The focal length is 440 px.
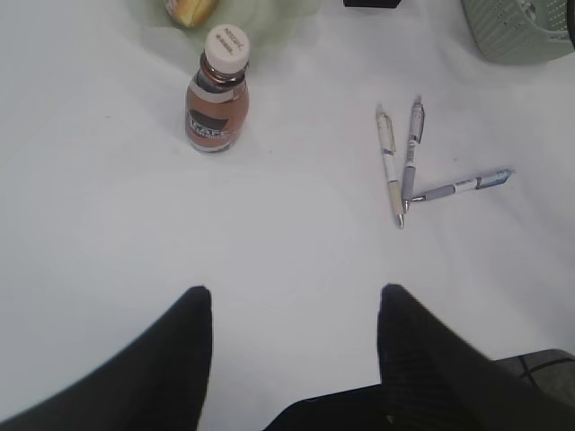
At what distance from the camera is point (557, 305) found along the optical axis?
52.6 centimetres

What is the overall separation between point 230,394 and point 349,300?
5.95 inches

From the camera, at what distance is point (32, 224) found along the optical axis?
414 mm

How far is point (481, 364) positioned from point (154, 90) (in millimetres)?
453

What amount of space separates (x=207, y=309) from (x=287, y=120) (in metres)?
0.407

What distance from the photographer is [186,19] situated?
46.1cm

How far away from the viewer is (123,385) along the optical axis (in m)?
0.073

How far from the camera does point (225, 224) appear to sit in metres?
0.456

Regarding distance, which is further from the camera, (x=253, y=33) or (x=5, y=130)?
(x=253, y=33)

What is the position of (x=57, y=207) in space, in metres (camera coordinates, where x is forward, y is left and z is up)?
(0.423, 0.219, -0.006)

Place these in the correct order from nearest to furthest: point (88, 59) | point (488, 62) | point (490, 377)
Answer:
point (490, 377) → point (88, 59) → point (488, 62)

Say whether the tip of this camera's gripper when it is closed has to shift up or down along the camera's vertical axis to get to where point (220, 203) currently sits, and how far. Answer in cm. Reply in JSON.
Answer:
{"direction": "up", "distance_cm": 3.0}

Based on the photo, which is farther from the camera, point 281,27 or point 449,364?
point 281,27

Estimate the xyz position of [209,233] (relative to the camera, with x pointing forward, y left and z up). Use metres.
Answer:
(0.450, 0.080, -0.033)

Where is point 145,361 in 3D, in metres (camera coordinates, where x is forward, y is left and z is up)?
(0.081, 0.026, -0.029)

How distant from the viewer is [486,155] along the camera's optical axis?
551mm

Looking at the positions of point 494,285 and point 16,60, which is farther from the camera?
point 494,285

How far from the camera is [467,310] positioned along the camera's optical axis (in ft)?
1.635

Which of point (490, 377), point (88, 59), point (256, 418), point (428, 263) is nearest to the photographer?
point (490, 377)

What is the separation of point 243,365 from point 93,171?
9.46 inches

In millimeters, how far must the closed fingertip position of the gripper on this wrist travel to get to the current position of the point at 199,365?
29

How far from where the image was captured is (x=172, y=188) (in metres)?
0.452

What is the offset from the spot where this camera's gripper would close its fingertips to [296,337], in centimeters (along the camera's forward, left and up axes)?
(32.7, -0.6, -10.6)

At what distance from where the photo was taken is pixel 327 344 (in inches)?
17.85

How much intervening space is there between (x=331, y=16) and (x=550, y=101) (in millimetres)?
314

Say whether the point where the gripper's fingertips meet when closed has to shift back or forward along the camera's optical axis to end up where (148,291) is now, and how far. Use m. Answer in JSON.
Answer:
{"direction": "forward", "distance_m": 0.304}

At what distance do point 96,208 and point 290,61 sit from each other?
0.269 meters
